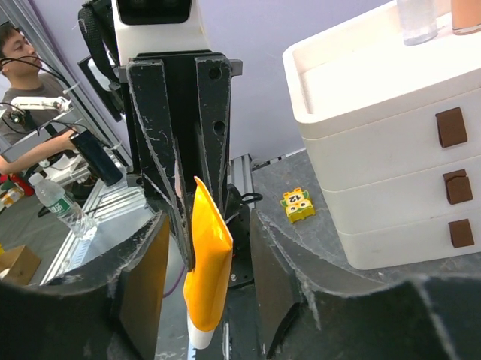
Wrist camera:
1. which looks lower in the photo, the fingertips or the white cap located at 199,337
In the photo, the white cap located at 199,337 appears lower than the fingertips.
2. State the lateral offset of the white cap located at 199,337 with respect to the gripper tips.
The sideways correction needed to align the end effector with the white cap located at 199,337 is 0.6 cm to the left.
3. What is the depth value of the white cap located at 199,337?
The white cap located at 199,337 is at a depth of 19.3 cm.
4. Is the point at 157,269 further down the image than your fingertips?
Yes.
